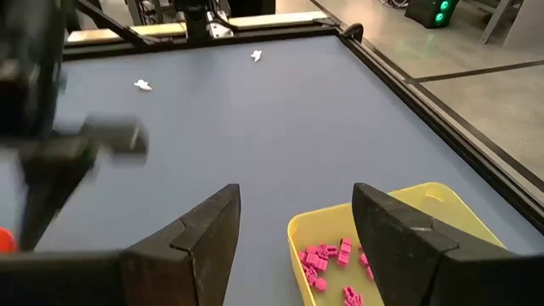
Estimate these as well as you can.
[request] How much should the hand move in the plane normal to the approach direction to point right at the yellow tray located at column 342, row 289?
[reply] Right by 6.2 cm, down by 17.7 cm.
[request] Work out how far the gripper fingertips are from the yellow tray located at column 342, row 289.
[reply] Around 22.2 cm.
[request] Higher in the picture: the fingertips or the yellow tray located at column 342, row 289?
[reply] The fingertips.
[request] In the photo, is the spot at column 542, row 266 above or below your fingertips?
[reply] Below.
